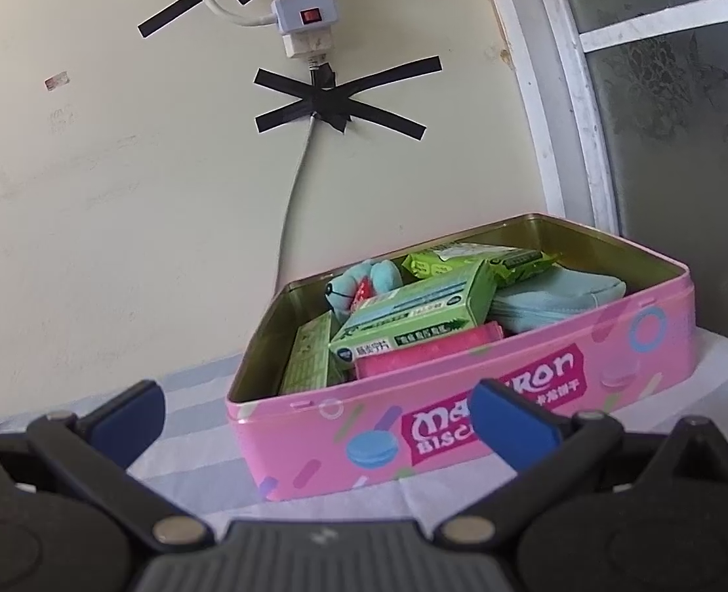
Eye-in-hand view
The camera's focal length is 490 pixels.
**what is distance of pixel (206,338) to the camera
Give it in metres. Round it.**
The camera is 0.57 metres from pixel (206,338).

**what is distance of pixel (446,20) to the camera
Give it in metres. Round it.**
The camera is 0.53 metres from pixel (446,20).

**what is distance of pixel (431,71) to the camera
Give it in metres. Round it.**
The camera is 0.55 metres from pixel (431,71).

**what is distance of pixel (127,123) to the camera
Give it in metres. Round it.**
The camera is 0.49 metres from pixel (127,123).

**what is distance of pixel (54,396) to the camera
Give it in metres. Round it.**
The camera is 0.55 metres from pixel (54,396).

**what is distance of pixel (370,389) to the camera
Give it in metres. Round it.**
The camera is 0.26 metres from pixel (370,389).

